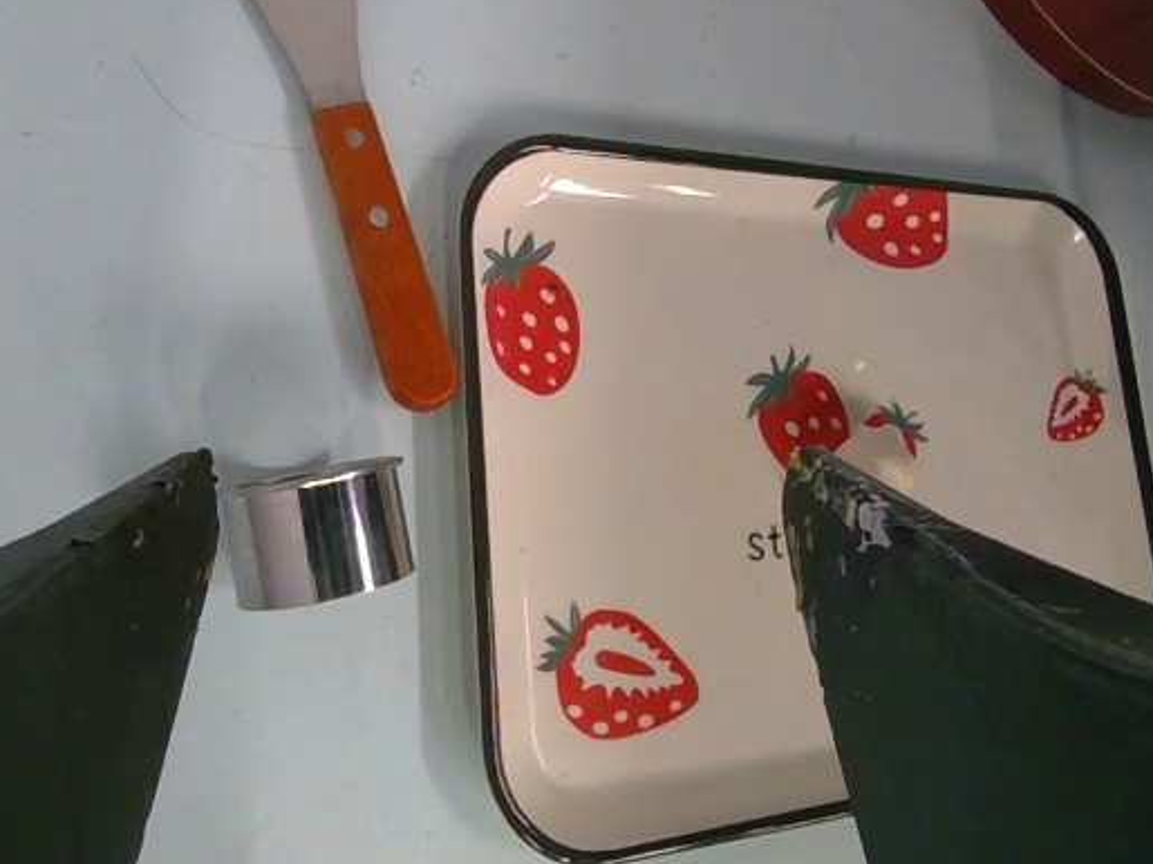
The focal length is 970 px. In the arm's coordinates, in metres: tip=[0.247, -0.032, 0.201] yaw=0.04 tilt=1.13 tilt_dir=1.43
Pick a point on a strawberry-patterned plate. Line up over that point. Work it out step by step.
Strawberry-patterned plate: at (735, 312)
Spot straight below the gripper: (328, 517)
Gap right in the picture ≈ 0.179 m
Gap up in the picture ≈ 0.091 m
Picture right, in the arm's axes = (cos(yaw), sin(yaw)) = (cos(0.04), sin(0.04)) = (0.999, 0.040)
Picture up, in the arm's axes = (-sin(yaw), cos(yaw)) = (-0.040, 0.999)
Move = gap right · picture right + gap up · picture up = 0.179 · (0.999, 0.040) + 0.091 · (-0.040, 0.999) = (0.175, 0.098) m
Target = tip + move = (0.247, -0.032) + (0.175, 0.098) = (0.422, 0.066) m
Distance to move = √(0.175² + 0.098²) = 0.201 m
Already lined up (within 0.02 m)? 0.201 ≥ 0.02, so no
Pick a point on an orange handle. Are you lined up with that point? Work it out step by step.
Orange handle: at (379, 236)
Spot straight below the gripper: (328, 517)
Gap right in the picture ≈ 0.022 m
Gap up in the picture ≈ 0.101 m
Picture right, in the arm's axes = (cos(yaw), sin(yaw)) = (cos(0.04), sin(0.04)) = (0.999, 0.040)
Picture up, in the arm's axes = (-sin(yaw), cos(yaw)) = (-0.040, 0.999)
Move = gap right · picture right + gap up · picture up = 0.022 · (0.999, 0.040) + 0.101 · (-0.040, 0.999) = (0.018, 0.102) m
Target = tip + move = (0.247, -0.032) + (0.018, 0.102) = (0.265, 0.070) m
Distance to move = √(0.018² + 0.102²) = 0.104 m
Lined up (within 0.02 m)? 0.104 ≥ 0.02, so no
